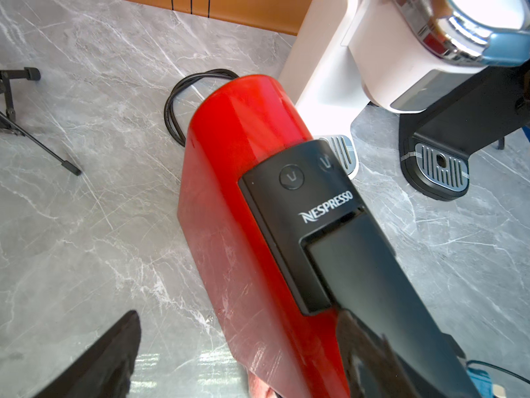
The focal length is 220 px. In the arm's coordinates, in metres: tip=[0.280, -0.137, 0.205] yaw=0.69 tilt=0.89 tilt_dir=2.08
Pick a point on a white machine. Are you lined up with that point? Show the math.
White machine: at (392, 53)
Spot straight below the gripper: (206, 306)
Gap right in the picture ≈ 0.134 m
Gap up in the picture ≈ 0.189 m
Picture right, in the arm's axes = (cos(yaw), sin(yaw)) = (cos(0.69), sin(0.69)) = (0.771, 0.637)
Picture up, in the arm's axes = (-sin(yaw), cos(yaw)) = (-0.637, 0.771)
Move = gap right × picture right + gap up × picture up = 0.134 × (0.771, 0.637) + 0.189 × (-0.637, 0.771) = (-0.017, 0.231) m
New position = tip + move = (0.280, -0.137) + (-0.017, 0.231) = (0.263, 0.094) m
Length of the move = √((-0.017)² + 0.231²) = 0.232 m
Lined up (within 0.02 m)? 0.232 ≥ 0.02, so no
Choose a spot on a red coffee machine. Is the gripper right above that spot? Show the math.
Red coffee machine: at (292, 253)
Spot straight below the gripper: (206, 306)
Gap right in the picture ≈ 0.021 m
Gap up in the picture ≈ 0.025 m
Picture right, in the arm's axes = (cos(yaw), sin(yaw)) = (cos(0.69), sin(0.69)) = (0.771, 0.637)
Picture up, in the arm's axes = (-sin(yaw), cos(yaw)) = (-0.637, 0.771)
Move = gap right × picture right + gap up × picture up = 0.021 × (0.771, 0.637) + 0.025 × (-0.637, 0.771) = (0.000, 0.033) m
New position = tip + move = (0.280, -0.137) + (0.000, 0.033) = (0.280, -0.104) m
Length of the move = √(0.000² + 0.033²) = 0.033 m
Lined up (within 0.02 m)? 0.033 ≥ 0.02, so no
